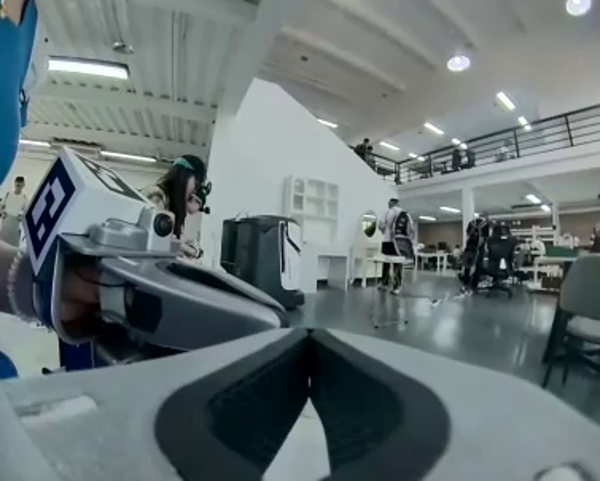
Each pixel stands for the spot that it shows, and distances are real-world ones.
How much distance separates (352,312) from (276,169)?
2.492 metres

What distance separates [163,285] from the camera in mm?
110

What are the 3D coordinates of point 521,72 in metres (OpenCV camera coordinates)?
(5.534, -4.027, 3.678)

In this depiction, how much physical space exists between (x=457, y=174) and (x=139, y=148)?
24.866 ft

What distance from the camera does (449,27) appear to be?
3927 mm

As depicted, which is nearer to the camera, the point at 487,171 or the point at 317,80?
the point at 487,171

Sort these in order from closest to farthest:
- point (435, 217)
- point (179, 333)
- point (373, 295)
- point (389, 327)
point (179, 333)
point (389, 327)
point (373, 295)
point (435, 217)

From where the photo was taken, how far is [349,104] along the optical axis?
7.648m

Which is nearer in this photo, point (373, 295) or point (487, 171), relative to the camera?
point (373, 295)

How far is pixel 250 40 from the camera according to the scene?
1.537m

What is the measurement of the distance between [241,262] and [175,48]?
2.373 metres

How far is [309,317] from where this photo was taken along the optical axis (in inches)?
101.49

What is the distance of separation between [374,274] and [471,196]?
3.382 meters

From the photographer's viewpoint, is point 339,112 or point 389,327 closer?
point 389,327

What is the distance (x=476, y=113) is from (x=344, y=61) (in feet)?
15.261

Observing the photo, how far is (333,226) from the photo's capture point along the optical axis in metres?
4.350

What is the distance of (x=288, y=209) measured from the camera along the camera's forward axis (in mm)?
3863

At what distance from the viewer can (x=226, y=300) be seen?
0.118 metres

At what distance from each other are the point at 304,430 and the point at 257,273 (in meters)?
2.140

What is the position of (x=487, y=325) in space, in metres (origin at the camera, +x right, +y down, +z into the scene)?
(1.971, 0.967, 2.109)

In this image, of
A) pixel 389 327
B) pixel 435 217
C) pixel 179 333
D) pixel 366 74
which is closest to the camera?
pixel 179 333

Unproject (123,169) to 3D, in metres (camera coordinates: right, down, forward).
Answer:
(-3.769, -1.395, 4.322)

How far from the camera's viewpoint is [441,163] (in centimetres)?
602.6
